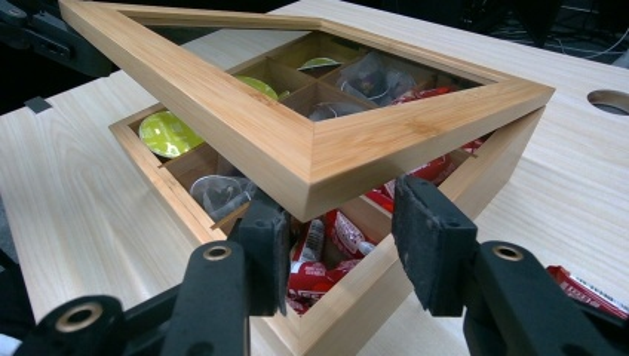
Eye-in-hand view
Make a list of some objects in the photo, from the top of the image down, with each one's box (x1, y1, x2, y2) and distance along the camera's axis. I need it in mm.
wooden box: [62, 0, 552, 355], 129 mm
red snack packet: [390, 86, 452, 105], 256 mm
red snack packet: [378, 154, 457, 199], 195 mm
red snack packet: [365, 190, 393, 214], 183 mm
red snack packet: [325, 209, 377, 258], 199 mm
red snack packet: [292, 218, 325, 263], 212 mm
red snack packet: [326, 260, 360, 283], 179 mm
red snack packet: [288, 261, 334, 300], 178 mm
red snack packet: [546, 266, 629, 320], 183 mm

